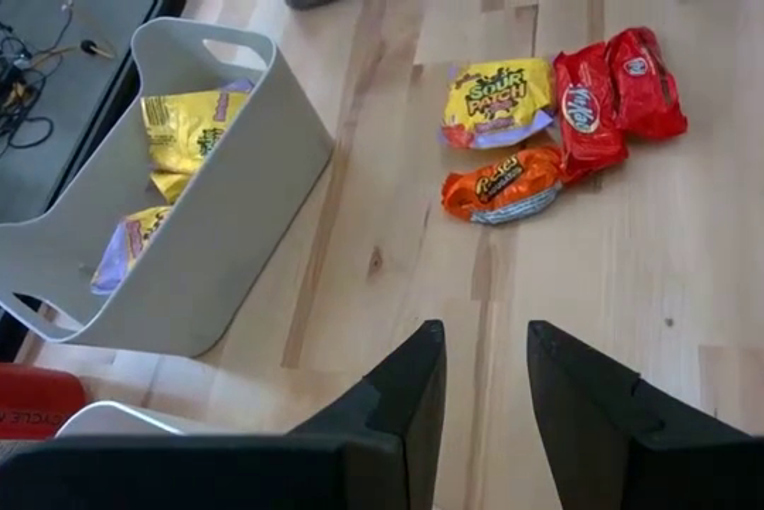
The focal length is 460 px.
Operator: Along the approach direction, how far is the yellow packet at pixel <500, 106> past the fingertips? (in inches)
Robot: 7.7 in.
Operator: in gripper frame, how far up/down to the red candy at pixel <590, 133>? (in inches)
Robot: 1.4 in up.
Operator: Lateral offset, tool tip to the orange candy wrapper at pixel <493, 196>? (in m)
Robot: 0.015 m right.
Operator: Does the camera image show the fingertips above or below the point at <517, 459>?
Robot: Above.
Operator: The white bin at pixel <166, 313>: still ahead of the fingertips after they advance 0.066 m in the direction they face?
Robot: Yes.
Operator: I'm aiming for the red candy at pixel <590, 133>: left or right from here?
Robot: Right.
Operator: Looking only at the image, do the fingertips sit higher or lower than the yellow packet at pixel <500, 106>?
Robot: Lower.
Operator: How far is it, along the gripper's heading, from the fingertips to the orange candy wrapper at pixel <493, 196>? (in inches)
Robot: 6.0 in.
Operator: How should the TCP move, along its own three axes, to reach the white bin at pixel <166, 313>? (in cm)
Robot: 16.0 cm left, 5.5 cm down, 12.2 cm forward.
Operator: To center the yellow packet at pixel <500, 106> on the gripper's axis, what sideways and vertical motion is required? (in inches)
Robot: 0.9 in right, 1.9 in up.
